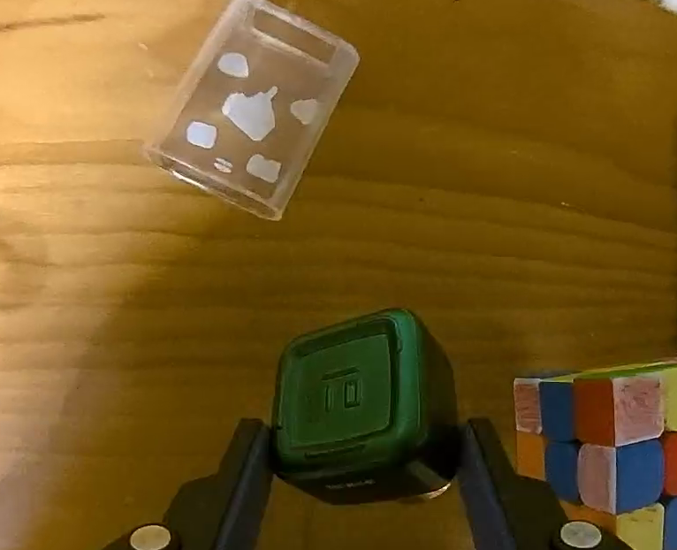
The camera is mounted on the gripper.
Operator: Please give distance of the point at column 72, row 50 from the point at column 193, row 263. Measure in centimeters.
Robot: around 9.1 centimeters
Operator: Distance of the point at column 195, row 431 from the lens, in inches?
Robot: around 7.0 inches
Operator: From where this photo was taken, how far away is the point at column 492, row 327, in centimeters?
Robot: around 20.6 centimeters
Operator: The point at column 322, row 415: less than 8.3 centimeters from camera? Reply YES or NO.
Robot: NO
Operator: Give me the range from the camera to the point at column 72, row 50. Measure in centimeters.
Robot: around 16.7 centimeters
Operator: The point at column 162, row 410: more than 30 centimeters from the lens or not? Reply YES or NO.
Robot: NO
